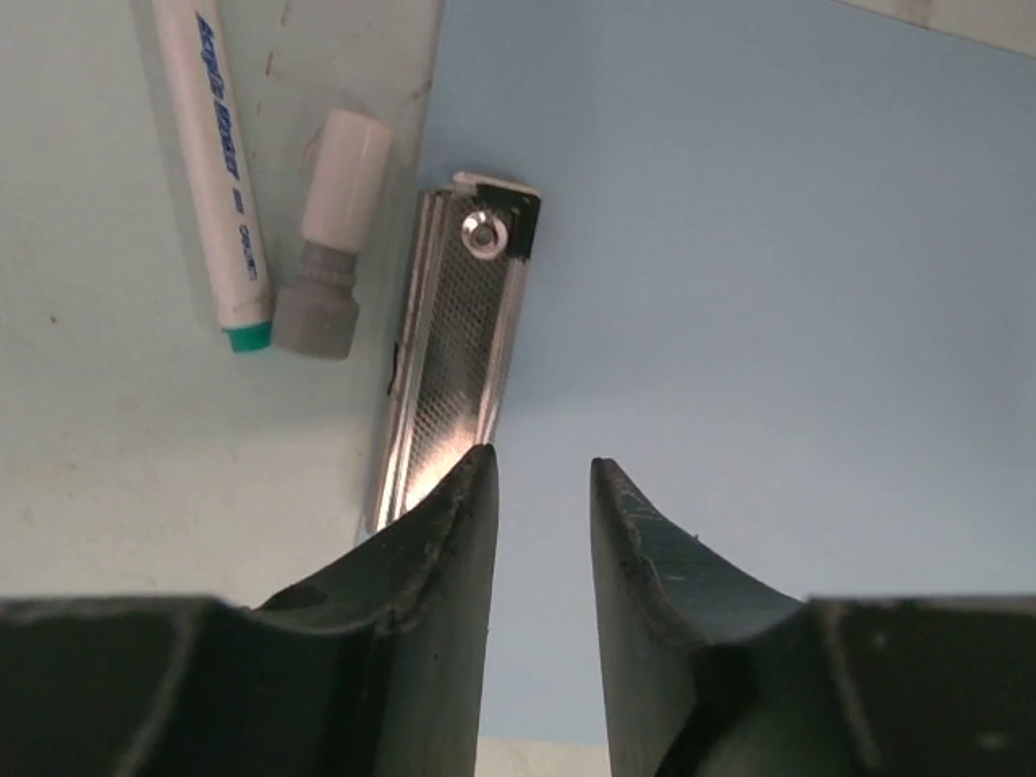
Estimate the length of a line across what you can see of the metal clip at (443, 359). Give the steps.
Real span ≈ 2.8 cm
Opposite edges: (397, 350), (505, 371)
Apparent span = √((505 - 397)² + (371 - 350)²) = 110 px
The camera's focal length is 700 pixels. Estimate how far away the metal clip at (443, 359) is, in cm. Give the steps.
Depth = focal length × real span / apparent span = 700 × 2.8 / 110 = 17.8 cm
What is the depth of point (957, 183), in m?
0.185
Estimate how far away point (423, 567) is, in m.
0.087
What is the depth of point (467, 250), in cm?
16.8
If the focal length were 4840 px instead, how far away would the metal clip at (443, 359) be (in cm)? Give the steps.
Depth = focal length × real span / apparent span = 4840 × 2.8 / 110 = 123.2 cm
